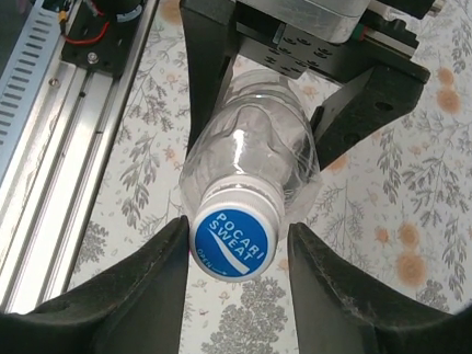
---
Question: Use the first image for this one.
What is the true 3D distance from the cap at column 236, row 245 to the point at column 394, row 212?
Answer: Looks like 0.449 meters.

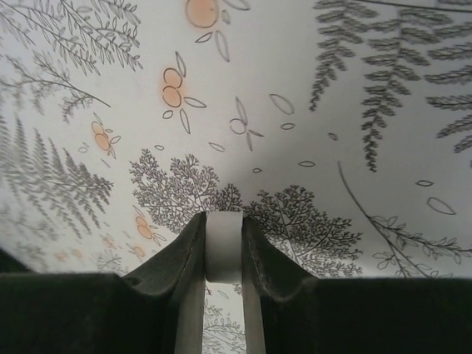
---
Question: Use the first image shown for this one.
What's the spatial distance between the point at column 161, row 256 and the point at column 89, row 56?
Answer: Estimated: 0.438 meters.

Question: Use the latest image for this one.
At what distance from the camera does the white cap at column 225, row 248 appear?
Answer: Roughly 0.129 meters from the viewpoint.

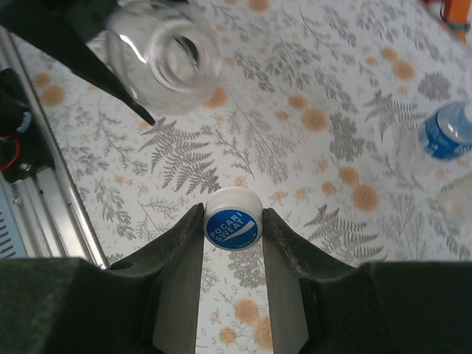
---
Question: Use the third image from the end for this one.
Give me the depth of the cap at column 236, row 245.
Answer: It's 0.141 meters away.

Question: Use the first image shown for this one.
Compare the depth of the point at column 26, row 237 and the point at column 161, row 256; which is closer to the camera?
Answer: The point at column 161, row 256 sits closer.

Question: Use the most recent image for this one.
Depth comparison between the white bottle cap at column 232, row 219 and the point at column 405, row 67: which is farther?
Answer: the point at column 405, row 67

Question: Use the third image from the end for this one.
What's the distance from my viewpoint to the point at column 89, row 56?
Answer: Approximately 0.489 meters.

